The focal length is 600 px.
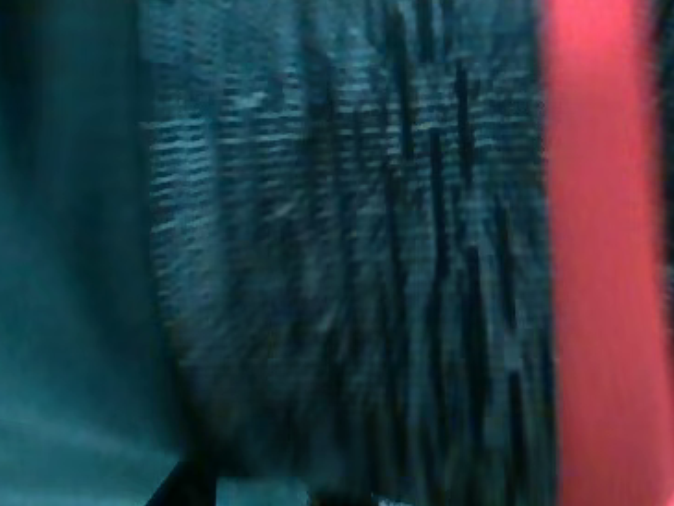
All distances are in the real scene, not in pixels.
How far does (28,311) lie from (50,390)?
0.65 inches

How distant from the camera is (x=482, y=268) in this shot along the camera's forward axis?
0.332ft

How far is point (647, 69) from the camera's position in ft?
0.32

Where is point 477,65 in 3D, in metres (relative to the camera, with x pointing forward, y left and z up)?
(0.096, -0.021, 0.029)

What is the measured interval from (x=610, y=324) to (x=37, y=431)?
4.21 inches

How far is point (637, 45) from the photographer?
96mm

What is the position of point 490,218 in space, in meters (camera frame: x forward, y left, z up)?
(0.100, -0.024, 0.005)

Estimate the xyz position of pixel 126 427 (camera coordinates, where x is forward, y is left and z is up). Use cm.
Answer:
(11.4, 4.2, -3.5)

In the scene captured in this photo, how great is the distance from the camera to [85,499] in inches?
4.51

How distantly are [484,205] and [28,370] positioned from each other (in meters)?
0.09

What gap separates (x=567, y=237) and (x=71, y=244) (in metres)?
0.09

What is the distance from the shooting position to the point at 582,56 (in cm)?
9.5

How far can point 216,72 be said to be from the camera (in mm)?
100

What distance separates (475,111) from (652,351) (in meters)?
0.05

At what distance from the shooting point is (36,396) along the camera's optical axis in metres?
0.11

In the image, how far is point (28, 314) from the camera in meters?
0.11

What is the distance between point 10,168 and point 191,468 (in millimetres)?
64

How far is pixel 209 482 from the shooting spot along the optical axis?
8.2cm
